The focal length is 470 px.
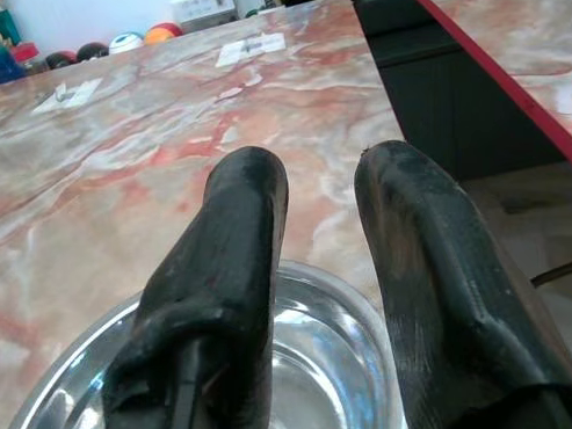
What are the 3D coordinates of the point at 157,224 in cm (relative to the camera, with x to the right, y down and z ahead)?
(-9.7, 0.7, 36.1)

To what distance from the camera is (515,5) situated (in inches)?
19.95

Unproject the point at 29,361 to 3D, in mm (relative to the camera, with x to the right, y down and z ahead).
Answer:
(-147, 85, 276)

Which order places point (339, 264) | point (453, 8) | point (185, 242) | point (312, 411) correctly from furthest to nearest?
point (453, 8) → point (339, 264) → point (312, 411) → point (185, 242)

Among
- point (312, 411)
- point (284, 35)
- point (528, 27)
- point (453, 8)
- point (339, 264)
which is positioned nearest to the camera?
point (312, 411)

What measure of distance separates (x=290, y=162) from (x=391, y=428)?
0.262 meters

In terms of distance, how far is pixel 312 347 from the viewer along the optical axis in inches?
7.87

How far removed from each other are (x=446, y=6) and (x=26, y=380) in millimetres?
571

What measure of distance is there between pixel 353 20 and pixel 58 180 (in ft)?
1.477

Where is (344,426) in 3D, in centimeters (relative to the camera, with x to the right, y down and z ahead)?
(2.2, 8.0, 17.5)

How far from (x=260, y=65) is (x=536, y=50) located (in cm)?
32.9

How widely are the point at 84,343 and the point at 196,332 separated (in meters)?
0.158

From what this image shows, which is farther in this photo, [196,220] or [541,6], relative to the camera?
[541,6]

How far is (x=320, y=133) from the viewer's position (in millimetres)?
410

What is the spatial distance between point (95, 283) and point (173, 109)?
0.292m

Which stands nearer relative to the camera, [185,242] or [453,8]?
[185,242]

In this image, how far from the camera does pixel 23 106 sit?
755mm

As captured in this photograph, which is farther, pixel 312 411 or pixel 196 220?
pixel 312 411

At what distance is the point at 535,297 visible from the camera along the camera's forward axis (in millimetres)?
74

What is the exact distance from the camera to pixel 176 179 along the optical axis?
0.413 m

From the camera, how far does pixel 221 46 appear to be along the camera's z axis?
733 millimetres

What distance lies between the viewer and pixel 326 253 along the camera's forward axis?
281 millimetres

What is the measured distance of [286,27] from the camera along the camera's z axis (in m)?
0.732
